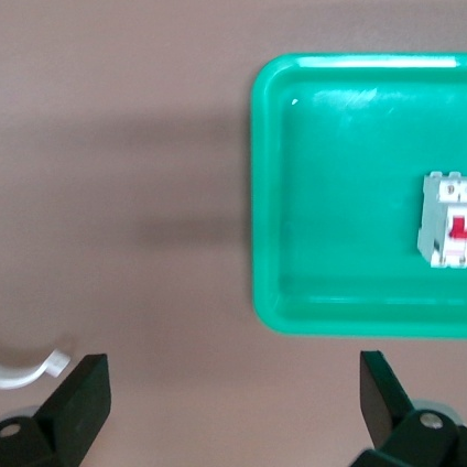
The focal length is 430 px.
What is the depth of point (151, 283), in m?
0.446
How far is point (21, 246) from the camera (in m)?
0.443
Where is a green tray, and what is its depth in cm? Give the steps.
Location: (272, 214)
Endpoints: (431, 53), (431, 337)
Span in the image = 337 − 53 = 284 px
Real span ≈ 26.5 cm
Distance = focal length × real span / span in the image = 430 × 26.5 / 284 = 40.1 cm
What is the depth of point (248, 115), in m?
0.397
